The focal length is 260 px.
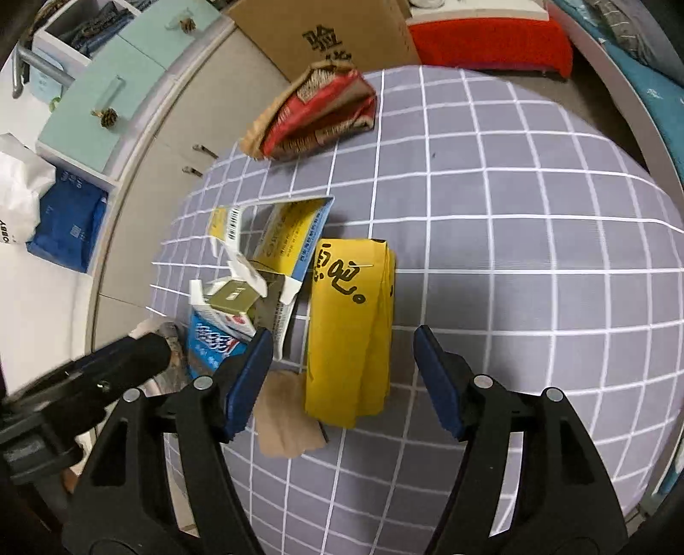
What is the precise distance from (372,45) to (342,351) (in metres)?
0.906

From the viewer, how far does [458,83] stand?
17.1 centimetres

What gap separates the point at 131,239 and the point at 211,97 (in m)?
0.449

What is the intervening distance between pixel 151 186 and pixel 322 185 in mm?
521

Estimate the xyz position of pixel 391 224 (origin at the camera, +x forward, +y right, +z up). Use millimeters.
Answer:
(166, 30, 25)

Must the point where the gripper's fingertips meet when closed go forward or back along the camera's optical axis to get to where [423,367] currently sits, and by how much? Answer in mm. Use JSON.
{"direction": "back", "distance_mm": 32}

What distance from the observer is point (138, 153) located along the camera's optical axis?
42.5 cm

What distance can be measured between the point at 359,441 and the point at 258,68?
1.017 meters

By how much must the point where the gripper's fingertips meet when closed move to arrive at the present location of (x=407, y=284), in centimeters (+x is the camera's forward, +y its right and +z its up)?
(2.1, 3.6, 2.4)

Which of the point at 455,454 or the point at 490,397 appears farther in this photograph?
the point at 455,454

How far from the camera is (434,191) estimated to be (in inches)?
6.22

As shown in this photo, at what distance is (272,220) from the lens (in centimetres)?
17.5

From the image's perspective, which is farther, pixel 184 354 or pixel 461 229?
pixel 184 354

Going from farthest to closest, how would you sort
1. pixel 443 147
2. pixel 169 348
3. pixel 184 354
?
pixel 184 354 → pixel 443 147 → pixel 169 348

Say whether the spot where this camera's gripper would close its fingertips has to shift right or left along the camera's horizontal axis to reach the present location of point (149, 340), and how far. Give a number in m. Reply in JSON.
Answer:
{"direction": "left", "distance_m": 0.087}

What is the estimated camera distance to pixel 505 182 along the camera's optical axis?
13.7 centimetres

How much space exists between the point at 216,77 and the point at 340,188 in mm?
724

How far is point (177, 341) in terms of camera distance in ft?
0.649

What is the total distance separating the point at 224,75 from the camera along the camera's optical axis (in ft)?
1.935

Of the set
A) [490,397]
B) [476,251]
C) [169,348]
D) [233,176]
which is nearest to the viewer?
[490,397]

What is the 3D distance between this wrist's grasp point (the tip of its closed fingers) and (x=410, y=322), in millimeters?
39

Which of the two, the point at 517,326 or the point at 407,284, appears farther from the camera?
the point at 407,284

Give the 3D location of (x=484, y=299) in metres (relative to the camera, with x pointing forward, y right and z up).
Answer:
(0.128, 0.076, -0.020)

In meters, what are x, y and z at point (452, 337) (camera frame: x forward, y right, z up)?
(0.130, 0.058, -0.040)

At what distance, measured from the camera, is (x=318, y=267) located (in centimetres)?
13.2

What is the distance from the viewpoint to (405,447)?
0.400ft

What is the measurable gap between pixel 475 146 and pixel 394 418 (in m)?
0.181
